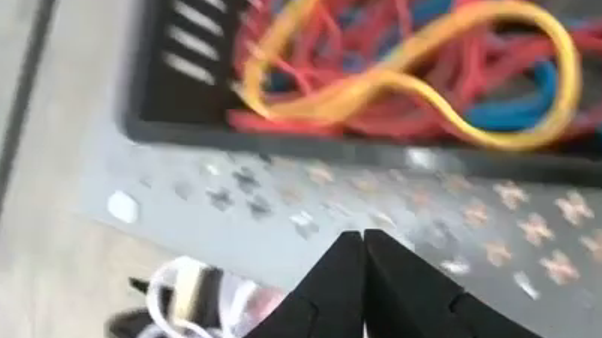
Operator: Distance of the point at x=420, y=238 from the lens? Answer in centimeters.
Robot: 13.3
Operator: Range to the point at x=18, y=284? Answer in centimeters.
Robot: 162.7
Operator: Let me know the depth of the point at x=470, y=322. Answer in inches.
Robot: 2.5
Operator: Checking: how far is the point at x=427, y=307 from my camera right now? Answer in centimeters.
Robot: 6.9
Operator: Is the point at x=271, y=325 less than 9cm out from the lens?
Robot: Yes
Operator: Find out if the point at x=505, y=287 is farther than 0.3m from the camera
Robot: No
